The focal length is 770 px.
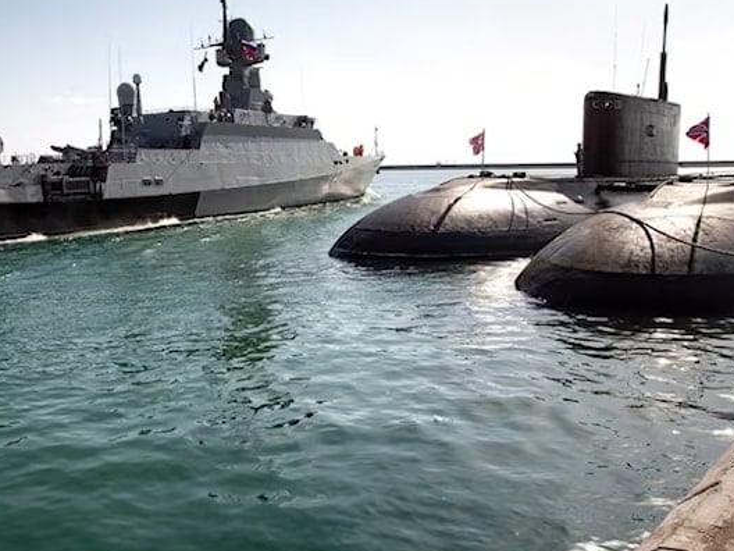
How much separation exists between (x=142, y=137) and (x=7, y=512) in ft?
118

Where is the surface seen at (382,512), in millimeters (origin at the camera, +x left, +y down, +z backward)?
(-120, 1991, -6546)

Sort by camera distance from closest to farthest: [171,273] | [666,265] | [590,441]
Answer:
[590,441] < [666,265] < [171,273]

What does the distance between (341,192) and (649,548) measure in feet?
165

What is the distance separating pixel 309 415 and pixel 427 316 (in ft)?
20.1

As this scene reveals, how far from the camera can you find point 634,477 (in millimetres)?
7378

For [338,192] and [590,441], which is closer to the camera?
[590,441]

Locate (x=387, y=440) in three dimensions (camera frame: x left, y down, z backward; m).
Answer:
(-0.20, 1.74, -8.23)

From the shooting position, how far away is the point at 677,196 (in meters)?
19.1

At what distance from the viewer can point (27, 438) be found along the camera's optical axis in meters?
8.20

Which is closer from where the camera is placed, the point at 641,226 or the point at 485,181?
the point at 641,226

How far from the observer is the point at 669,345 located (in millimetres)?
12392

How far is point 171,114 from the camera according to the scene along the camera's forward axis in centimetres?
3949

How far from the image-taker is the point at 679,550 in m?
3.62

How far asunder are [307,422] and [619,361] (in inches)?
202

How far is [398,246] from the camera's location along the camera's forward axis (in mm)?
22676

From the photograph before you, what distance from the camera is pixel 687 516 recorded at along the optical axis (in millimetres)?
4027

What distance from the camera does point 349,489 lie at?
7014mm

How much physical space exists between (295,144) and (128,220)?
14766 mm

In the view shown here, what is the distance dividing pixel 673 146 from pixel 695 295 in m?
13.5

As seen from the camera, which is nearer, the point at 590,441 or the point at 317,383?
the point at 590,441

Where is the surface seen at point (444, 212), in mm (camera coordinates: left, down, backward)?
(-2265, -1908, -23427)

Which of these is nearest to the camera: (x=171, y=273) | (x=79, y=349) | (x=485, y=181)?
(x=79, y=349)
